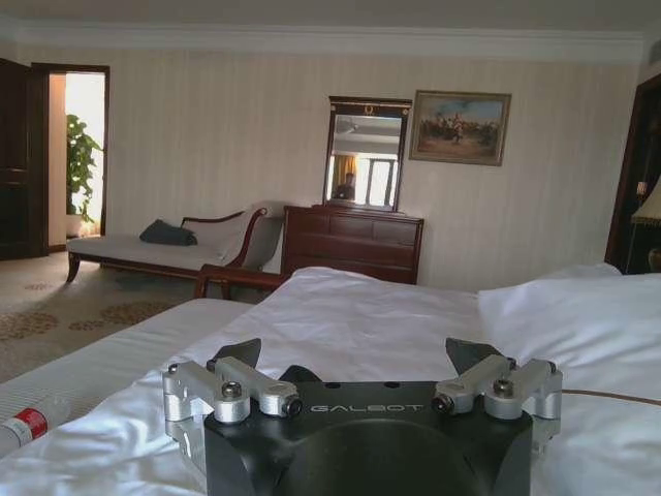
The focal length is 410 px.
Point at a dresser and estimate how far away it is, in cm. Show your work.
Pixel: (370, 243)
Edge pixels: (283, 238), (419, 249)
Size in the image = √((419 − 283)² + (249 − 238)²) = 136 px
True size ≈ 110.9 cm
Distance = focal length × true size ÷ size in the image = 410 × 110.9 ÷ 136 = 334.3 cm
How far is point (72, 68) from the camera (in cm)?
402.6
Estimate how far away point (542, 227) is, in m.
3.397
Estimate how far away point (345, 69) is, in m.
3.566
